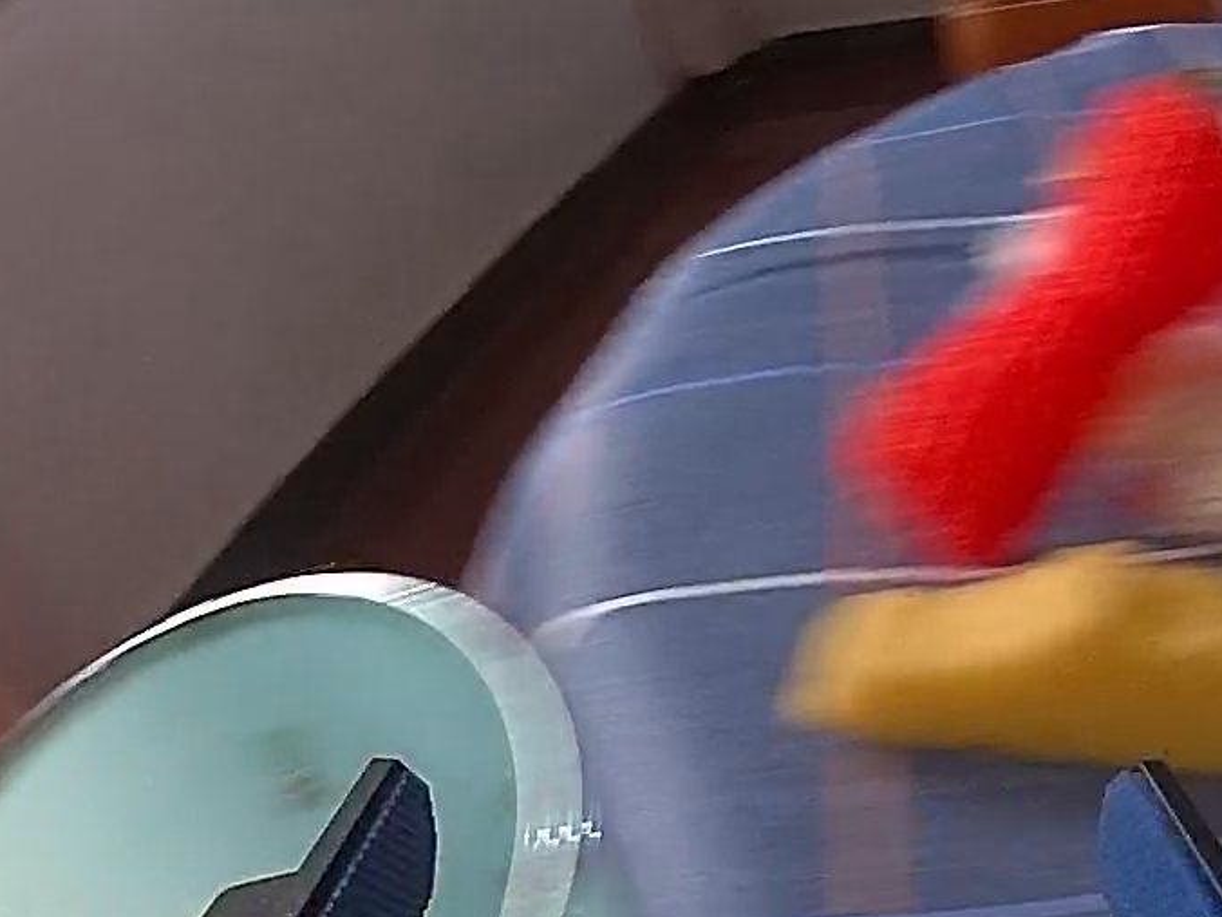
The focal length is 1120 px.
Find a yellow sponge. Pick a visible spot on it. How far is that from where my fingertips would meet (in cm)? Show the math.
Where the fingertips would meet: pixel (762, 784), depth ≈ 13.1 cm
Yellow sponge: pixel (1099, 655), depth ≈ 18.3 cm
Forward = object depth − fingertip depth = 18.3 − 13.1 = 5.2 cm
Right of the fingertips ≈ 5.7 cm
Down from the fingertips ≈ -0.7 cm
Total distance = √(forward² + right² + down²) = √(5.2² + 5.7² + (-0.7)²) = 7.7 cm
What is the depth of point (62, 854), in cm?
29.6
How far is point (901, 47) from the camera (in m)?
2.609
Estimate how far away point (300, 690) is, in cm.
33.4
